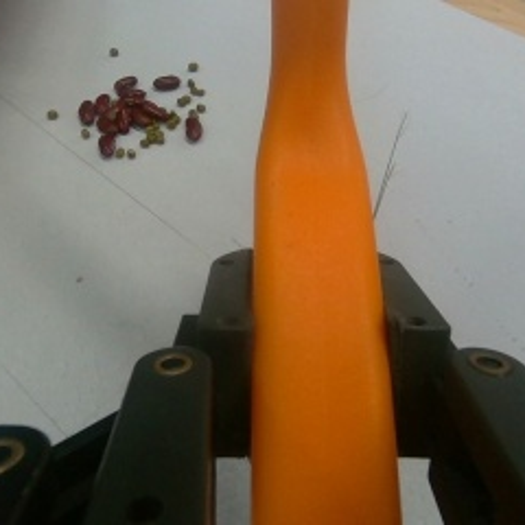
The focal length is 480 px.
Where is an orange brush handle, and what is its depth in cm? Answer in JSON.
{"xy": [322, 438], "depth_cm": 7.2}
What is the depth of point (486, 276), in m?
0.23
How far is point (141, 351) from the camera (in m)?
0.19
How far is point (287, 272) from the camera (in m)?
0.09
